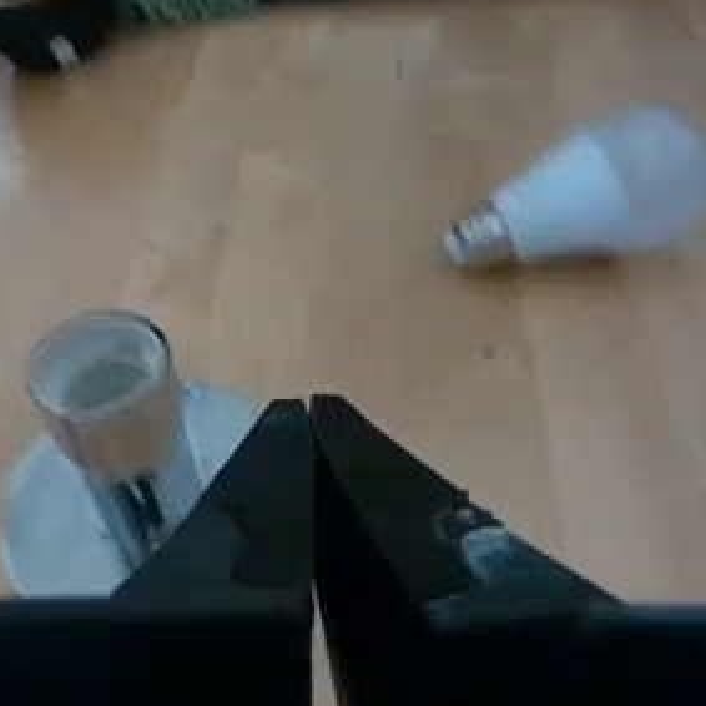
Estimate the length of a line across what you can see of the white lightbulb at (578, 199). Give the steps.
Physical span: about 4.6 cm
Opposite edges: (558, 146), (599, 253)
Apparent span = sqrt((599 - 558)^2 + (253 - 146)^2) = 115 px
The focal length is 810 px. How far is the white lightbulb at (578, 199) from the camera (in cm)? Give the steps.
Depth = focal length * physical span / apparent span = 810 * 4.6 / 115 = 32.4 cm
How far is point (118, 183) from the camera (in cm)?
43.0
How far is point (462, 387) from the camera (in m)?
0.295
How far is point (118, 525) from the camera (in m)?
0.247
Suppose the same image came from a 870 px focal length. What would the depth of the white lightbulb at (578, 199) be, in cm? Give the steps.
Depth = focal length * physical span / apparent span = 870 * 4.6 / 115 = 34.8 cm
